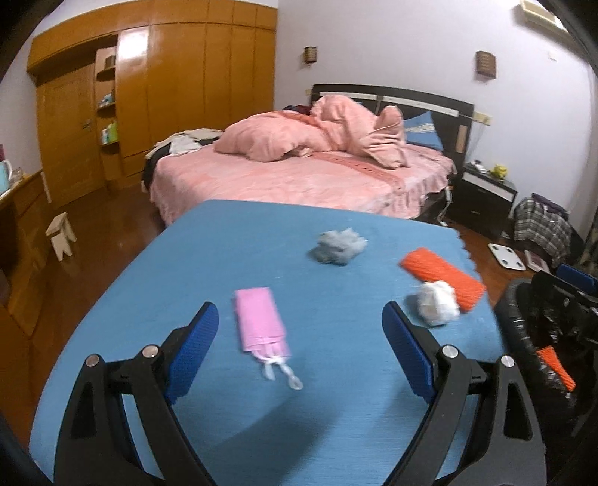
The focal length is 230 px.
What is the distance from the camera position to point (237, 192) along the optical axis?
0.649m

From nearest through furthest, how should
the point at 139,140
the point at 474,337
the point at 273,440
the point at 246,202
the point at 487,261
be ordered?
the point at 273,440, the point at 474,337, the point at 246,202, the point at 487,261, the point at 139,140

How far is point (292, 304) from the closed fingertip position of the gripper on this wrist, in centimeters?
14.0

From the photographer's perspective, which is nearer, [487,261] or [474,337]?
[474,337]

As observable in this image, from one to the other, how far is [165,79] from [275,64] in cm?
173.2

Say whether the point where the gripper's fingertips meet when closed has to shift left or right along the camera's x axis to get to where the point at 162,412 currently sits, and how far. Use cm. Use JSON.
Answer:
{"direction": "left", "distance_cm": 3.7}

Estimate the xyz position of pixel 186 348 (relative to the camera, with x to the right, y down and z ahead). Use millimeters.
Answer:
(-43, 38, 73)

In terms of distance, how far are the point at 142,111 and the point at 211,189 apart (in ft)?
7.992

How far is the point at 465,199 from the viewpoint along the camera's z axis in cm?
147.2

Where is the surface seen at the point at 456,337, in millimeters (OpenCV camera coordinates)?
(189, 111, 216)

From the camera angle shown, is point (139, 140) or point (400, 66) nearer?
point (400, 66)

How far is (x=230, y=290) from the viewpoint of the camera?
280 millimetres

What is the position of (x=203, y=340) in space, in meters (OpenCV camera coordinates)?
(-0.042, 0.041, 0.088)

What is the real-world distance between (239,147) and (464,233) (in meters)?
1.661

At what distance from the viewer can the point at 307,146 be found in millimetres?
1079

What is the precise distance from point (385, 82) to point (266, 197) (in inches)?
87.68

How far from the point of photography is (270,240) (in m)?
0.377

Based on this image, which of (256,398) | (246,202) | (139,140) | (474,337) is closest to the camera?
(256,398)

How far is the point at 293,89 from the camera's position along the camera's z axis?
2.770 metres

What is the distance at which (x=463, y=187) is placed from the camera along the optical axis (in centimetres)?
145.5

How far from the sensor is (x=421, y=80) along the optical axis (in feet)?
5.159

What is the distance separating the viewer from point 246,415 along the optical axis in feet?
0.505

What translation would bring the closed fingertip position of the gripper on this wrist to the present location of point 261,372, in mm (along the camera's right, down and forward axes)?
(-38, 85, 61)

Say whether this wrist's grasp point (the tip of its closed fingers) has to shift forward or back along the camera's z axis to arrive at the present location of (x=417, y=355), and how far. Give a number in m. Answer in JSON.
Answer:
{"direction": "back", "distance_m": 0.062}

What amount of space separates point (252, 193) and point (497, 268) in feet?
5.110

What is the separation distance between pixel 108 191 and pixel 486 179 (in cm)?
403.8

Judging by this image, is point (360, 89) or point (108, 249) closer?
point (108, 249)
